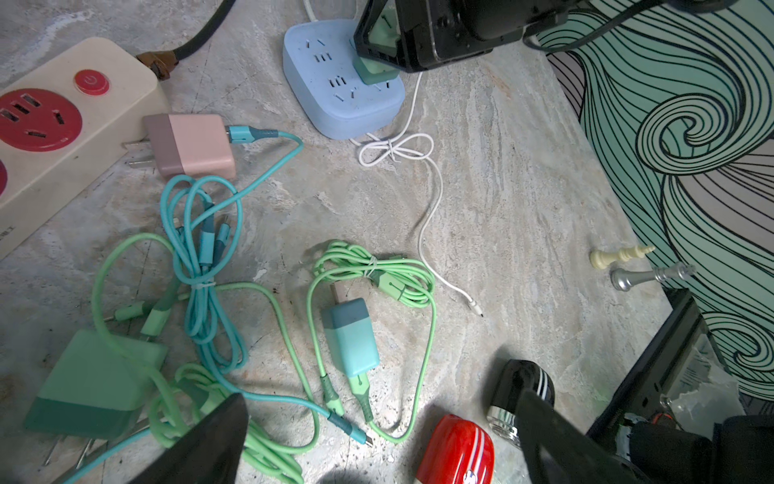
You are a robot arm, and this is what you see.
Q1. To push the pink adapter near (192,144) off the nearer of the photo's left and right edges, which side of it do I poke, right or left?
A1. right

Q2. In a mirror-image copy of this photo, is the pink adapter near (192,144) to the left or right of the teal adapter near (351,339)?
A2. right

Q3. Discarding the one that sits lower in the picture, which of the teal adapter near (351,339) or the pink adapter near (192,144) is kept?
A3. the pink adapter

